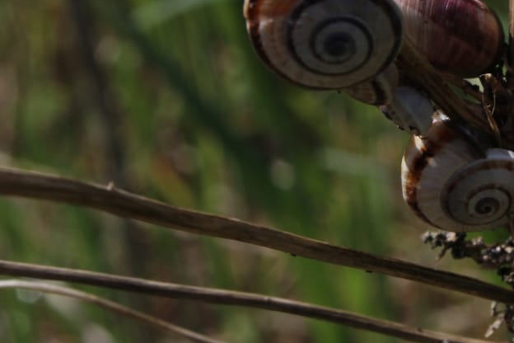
At what distance from the camera does the purple-striped snail shell at (324,29) appear?
Answer: approx. 17.0 cm
